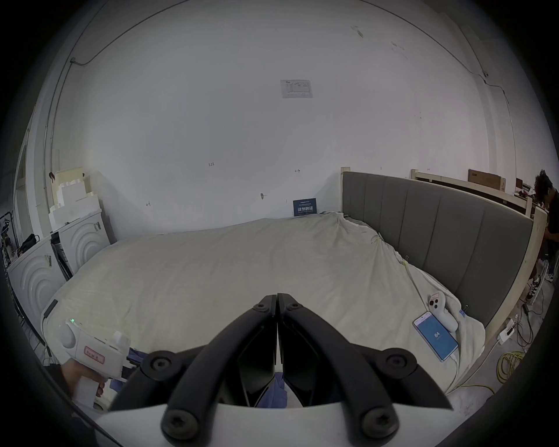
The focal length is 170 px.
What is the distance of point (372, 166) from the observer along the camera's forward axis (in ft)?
3.90

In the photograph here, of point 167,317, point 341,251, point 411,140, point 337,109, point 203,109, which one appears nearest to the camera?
point 167,317

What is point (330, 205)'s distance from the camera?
126.5 centimetres

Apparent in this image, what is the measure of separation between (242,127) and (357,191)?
882mm

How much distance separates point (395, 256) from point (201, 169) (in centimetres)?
126.7

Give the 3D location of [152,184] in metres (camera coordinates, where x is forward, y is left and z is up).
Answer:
(1.062, 1.040, 0.322)

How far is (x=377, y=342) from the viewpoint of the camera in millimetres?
280

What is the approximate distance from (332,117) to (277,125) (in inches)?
16.91

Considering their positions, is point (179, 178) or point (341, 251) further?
point (179, 178)

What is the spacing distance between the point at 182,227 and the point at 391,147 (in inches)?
75.23

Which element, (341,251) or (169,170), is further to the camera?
(169,170)

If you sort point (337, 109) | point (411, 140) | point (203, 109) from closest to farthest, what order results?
1. point (203, 109)
2. point (337, 109)
3. point (411, 140)

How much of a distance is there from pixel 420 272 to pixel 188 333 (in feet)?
2.41

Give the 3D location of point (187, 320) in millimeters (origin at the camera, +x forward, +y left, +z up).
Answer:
(389, 277, -287)

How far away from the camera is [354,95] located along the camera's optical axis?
0.98 m

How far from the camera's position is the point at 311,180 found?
1.19m

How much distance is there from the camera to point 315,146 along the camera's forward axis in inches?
43.73

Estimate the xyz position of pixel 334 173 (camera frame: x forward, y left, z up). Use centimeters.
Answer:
(118.5, -41.4, 39.0)

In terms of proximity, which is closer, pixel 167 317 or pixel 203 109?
pixel 167 317

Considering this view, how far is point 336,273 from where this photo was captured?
0.54 m

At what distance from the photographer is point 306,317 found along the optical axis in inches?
2.92

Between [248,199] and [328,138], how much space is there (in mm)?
754

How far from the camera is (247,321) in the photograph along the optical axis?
0.07 metres
